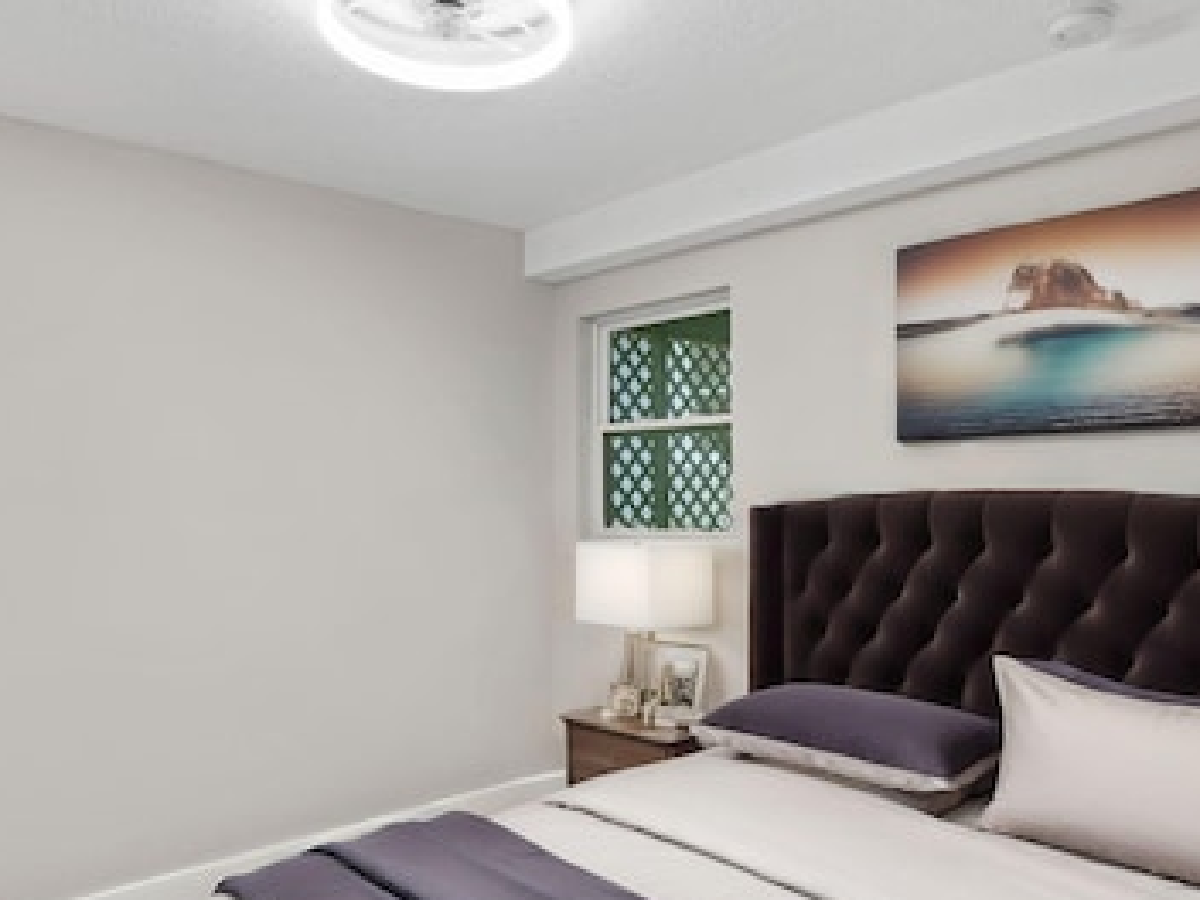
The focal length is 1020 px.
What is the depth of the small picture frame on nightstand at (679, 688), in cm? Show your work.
Endpoints: (680, 641), (680, 727)
Physical size: about 30.4 cm
Apparent size = 727 - 641 = 86 px
Distance from the camera = focal length * physical size / apparent size = 1020 * 30.4 / 86 = 360.6 cm
